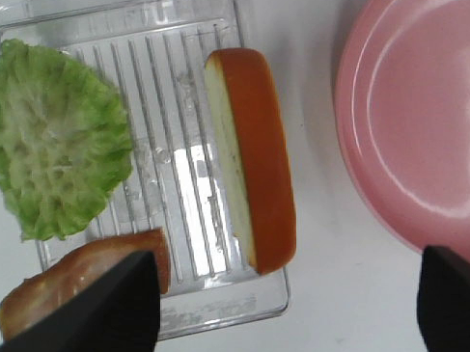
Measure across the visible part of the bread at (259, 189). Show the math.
Physical size ≈ 9.3 cm
Edge pixels: (234, 49), (274, 270)
Size in the image = √((274 − 234)² + (270 − 49)²) = 225 px
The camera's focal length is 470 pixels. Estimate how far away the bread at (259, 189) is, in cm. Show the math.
Depth = focal length × physical size ÷ size in the image = 470 × 9.3 ÷ 225 = 19.4 cm
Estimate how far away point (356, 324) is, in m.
0.33
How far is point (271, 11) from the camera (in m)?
0.31
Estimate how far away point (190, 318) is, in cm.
28.6
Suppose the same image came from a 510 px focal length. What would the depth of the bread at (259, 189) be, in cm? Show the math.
Depth = focal length × physical size ÷ size in the image = 510 × 9.3 ÷ 225 = 21.1 cm
